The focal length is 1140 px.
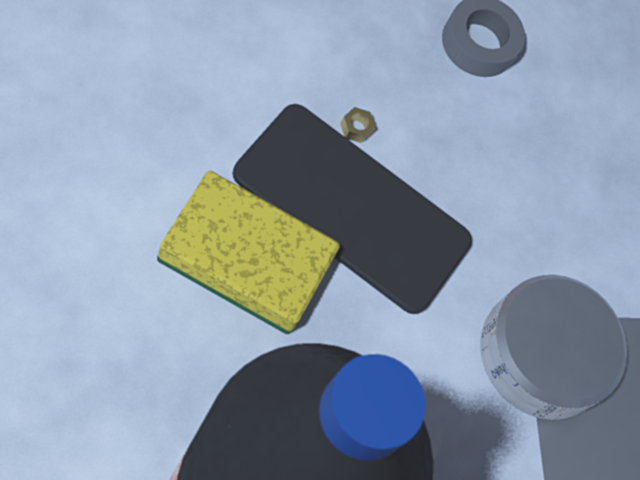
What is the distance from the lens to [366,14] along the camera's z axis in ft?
2.602

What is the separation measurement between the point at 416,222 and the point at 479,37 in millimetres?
163

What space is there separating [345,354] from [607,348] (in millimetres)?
320

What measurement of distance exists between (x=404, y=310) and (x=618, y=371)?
134mm

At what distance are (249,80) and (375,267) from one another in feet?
0.497

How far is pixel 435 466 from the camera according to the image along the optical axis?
67.6cm

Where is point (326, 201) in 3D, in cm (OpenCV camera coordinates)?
(0.4, -2.4, 71.9)

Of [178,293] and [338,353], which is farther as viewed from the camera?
[178,293]

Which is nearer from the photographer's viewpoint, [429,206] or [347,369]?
[347,369]

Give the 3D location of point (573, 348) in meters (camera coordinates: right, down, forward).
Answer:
(0.152, 0.065, 0.688)

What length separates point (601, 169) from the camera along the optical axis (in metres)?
0.788

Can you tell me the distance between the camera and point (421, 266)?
71.6cm

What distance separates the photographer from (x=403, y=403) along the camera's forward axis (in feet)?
1.156

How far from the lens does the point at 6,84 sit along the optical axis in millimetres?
708

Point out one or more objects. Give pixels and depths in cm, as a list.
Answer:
- sponge (247, 252): 67.4 cm
- can (553, 347): 68.5 cm

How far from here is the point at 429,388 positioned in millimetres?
694

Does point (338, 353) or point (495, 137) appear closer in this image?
point (338, 353)

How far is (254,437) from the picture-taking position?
1.279 feet
